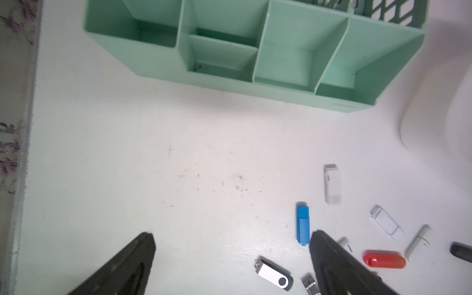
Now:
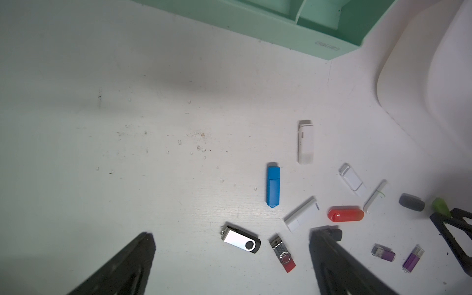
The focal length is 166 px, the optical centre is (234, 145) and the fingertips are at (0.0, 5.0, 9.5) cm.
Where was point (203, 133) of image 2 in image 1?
[241, 176]
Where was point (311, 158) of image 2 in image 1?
[339, 199]
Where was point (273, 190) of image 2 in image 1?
[303, 228]
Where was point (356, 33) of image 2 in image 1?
[369, 94]
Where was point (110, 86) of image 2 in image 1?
[176, 142]
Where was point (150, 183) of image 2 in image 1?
[199, 216]
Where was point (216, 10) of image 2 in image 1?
[253, 90]
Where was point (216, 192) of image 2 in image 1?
[251, 227]
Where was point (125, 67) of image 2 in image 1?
[188, 129]
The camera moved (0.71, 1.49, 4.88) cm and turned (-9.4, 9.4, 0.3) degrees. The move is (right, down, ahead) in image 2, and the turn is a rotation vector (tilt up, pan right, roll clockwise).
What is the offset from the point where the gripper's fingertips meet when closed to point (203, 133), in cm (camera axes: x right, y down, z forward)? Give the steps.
In image 1: (241, 176)
Lens distortion: small, but non-square pixels can throw off triangulation
Estimated depth: about 19.7 cm
Right of the camera = (x - centre x) * depth / focal length = (203 - 234) * 19.7 / 166 = -3.7 cm
Down from the camera = (y - centre y) * depth / focal length = (133 - 145) * 19.7 / 166 = -1.4 cm
Offset = (right, down, depth) - fingertips = (-3.7, -1.4, 19.7) - (0.0, 5.0, 9.5) = (-3.7, -6.4, 10.2) cm
Between the fingers? no
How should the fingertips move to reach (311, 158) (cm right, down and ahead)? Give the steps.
In image 1: (339, 199)
Lens distortion: small, but non-square pixels can throw off triangulation
Estimated depth: about 22.9 cm
Right of the camera: about 10.7 cm
Down from the camera: about 1.6 cm
Offset = (right, down, depth) - fingertips = (10.7, 1.6, 22.9) - (0.0, 5.0, 9.5) = (10.7, -3.4, 13.4) cm
Between the fingers? no
